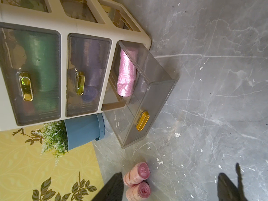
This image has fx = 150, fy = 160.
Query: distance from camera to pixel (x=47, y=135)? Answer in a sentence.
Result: Pixel (x=47, y=135) is at a depth of 57.7 centimetres.
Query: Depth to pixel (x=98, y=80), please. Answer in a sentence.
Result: The depth of pixel (x=98, y=80) is 32.9 centimetres.
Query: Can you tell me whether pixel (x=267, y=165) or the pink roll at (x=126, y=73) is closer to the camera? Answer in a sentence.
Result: The nearer to the camera, of pixel (x=267, y=165) and the pink roll at (x=126, y=73), is pixel (x=267, y=165).
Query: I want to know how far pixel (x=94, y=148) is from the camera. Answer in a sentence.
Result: Pixel (x=94, y=148) sits 86.3 centimetres from the camera.
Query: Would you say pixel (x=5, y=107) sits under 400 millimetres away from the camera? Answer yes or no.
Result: yes
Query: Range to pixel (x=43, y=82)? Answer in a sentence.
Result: Pixel (x=43, y=82) is at a depth of 28.3 centimetres.
